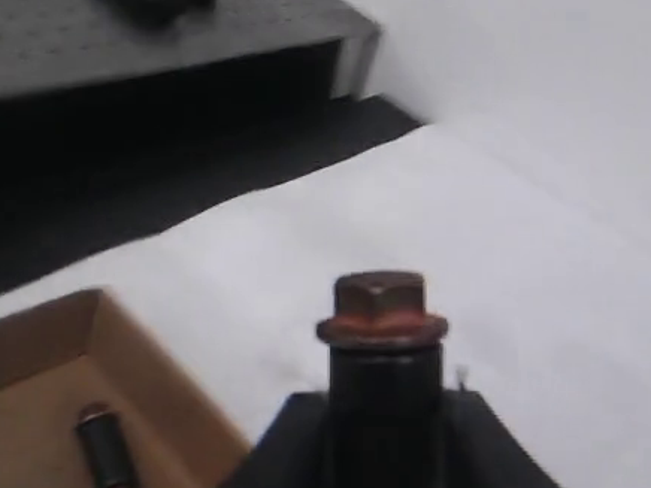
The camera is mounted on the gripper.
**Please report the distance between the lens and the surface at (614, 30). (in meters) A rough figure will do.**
Around 0.56 m

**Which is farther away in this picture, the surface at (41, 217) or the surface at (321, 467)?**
The surface at (41, 217)

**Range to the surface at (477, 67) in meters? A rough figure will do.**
Around 0.65 m

